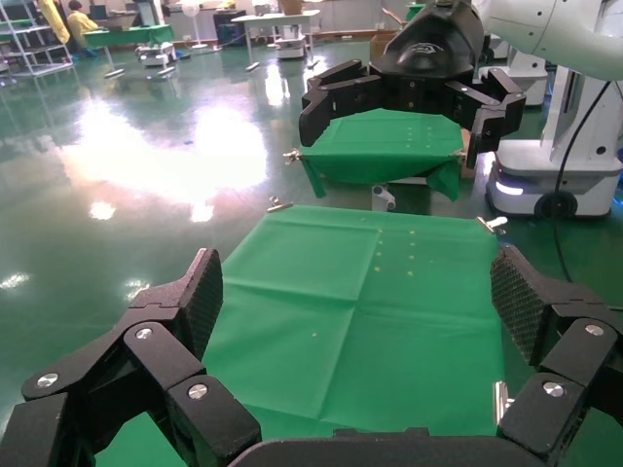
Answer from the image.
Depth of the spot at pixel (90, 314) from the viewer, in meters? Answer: 1.726 meters
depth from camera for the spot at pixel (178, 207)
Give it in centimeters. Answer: 242.3 centimeters
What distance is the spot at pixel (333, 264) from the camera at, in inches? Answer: 35.1 inches
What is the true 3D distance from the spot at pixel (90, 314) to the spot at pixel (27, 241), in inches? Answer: 30.4 inches
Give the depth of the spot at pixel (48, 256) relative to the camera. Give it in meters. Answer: 2.084 meters
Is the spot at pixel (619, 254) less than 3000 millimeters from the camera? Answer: Yes
